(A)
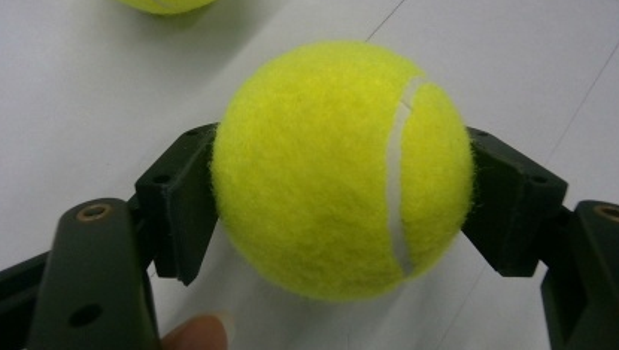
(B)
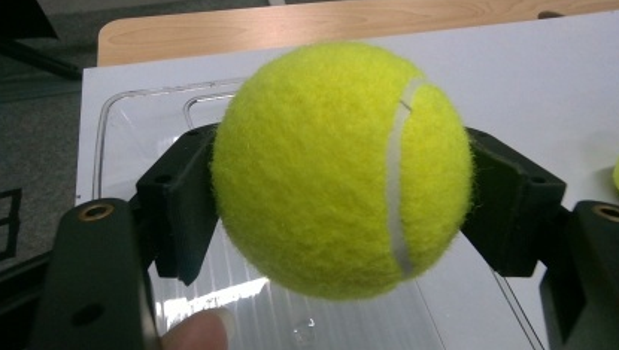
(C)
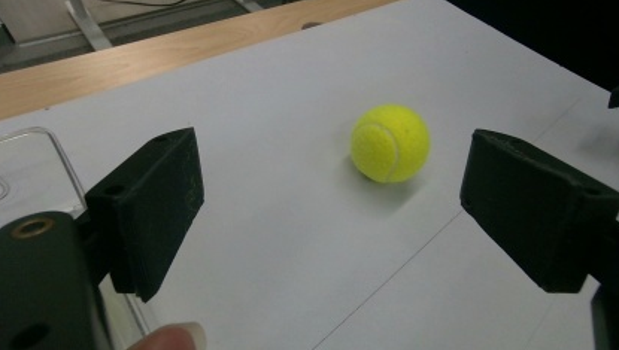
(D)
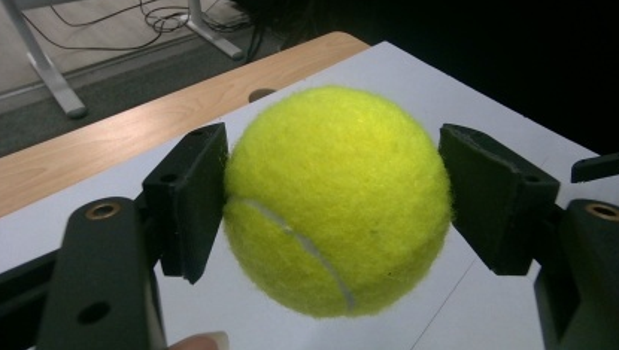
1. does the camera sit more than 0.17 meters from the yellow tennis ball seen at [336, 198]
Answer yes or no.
no
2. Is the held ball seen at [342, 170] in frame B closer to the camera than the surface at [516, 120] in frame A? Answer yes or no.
yes
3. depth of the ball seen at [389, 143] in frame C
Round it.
around 0.25 meters
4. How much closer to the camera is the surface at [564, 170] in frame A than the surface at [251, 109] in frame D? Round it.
0.26 meters
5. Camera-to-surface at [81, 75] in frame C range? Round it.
around 0.35 meters
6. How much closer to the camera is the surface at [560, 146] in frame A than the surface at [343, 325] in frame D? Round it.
0.11 meters
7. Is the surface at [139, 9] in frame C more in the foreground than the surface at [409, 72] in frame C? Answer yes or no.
no
